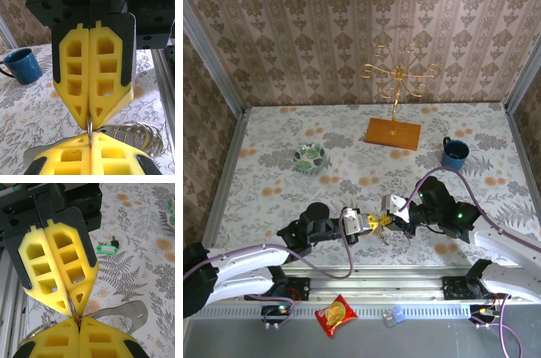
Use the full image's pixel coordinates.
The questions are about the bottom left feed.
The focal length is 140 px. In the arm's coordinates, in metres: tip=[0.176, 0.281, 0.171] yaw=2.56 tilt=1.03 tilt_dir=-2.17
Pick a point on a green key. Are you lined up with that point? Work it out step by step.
Green key: at (106, 248)
Spot straight below the gripper: (74, 348)
Error right in the image ≈ 0.074 m
Error up in the image ≈ 0.202 m
Image right, in the arm's axes = (cos(yaw), sin(yaw)) = (cos(2.56), sin(2.56)) = (-0.836, 0.549)
Image up, in the arm's axes = (-sin(yaw), cos(yaw)) = (-0.549, -0.836)
Move = error right × image right + error up × image up = 0.074 × (-0.836, 0.549) + 0.202 × (-0.549, -0.836) = (-0.173, -0.128) m
Goal = tip + move = (0.176, 0.281) + (-0.173, -0.128) = (0.003, 0.153) m
Length of the move = √((-0.173)² + (-0.128)²) = 0.215 m
Lined up (within 0.02 m)? 0.215 ≥ 0.02, so no
